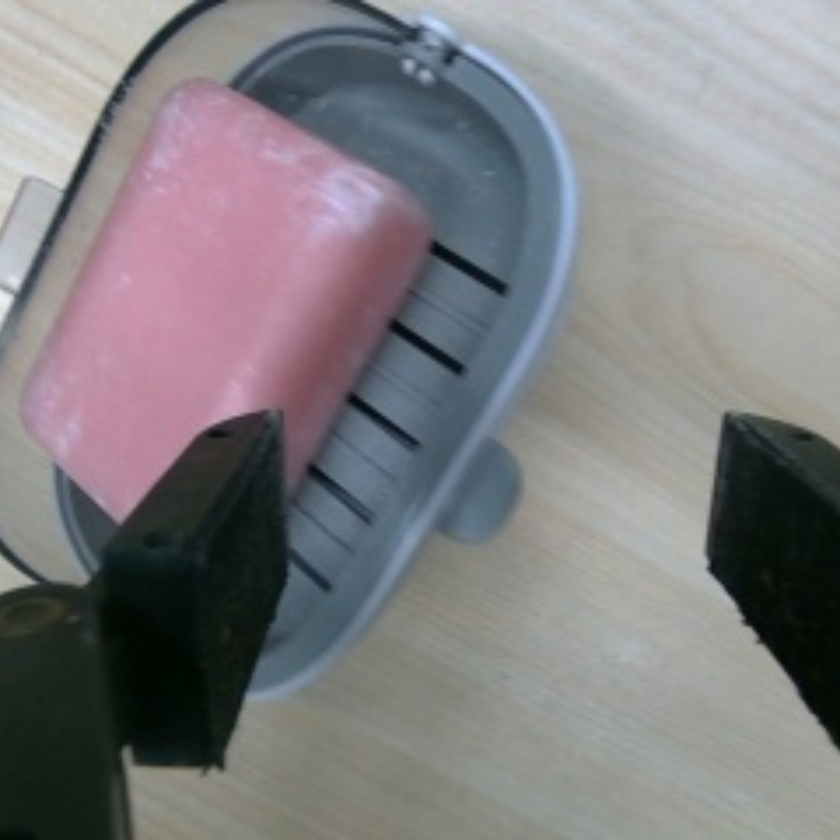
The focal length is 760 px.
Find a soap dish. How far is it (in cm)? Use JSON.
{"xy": [383, 82], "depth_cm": 17.1}
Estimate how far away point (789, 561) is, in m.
0.083
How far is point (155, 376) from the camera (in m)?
0.161
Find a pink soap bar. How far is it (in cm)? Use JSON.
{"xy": [260, 250], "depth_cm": 15.2}
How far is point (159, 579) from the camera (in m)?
0.069
